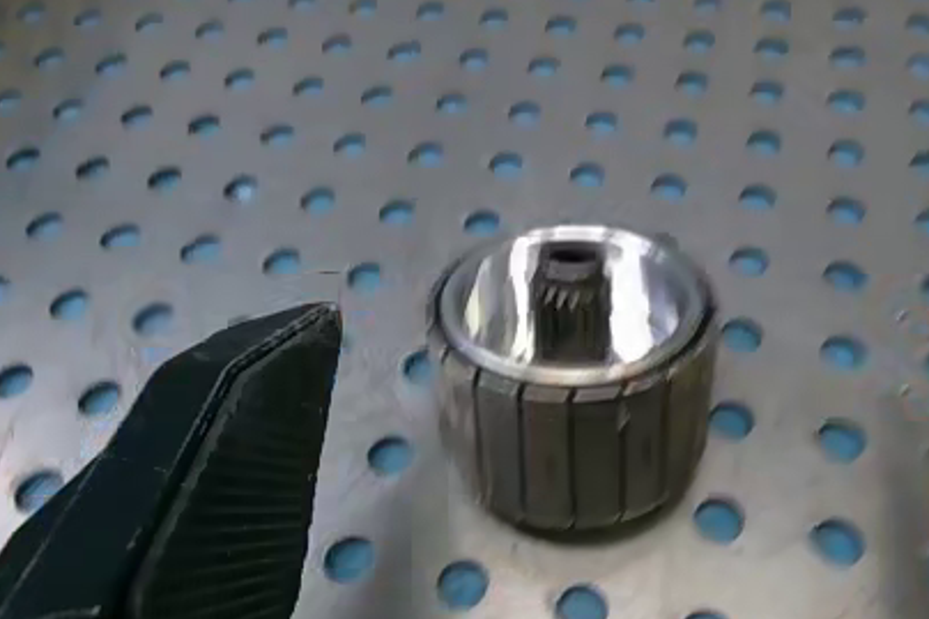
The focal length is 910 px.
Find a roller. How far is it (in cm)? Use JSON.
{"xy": [571, 371], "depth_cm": 10.8}
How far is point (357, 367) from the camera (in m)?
0.140
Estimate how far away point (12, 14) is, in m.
0.214
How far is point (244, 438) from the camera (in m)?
0.074
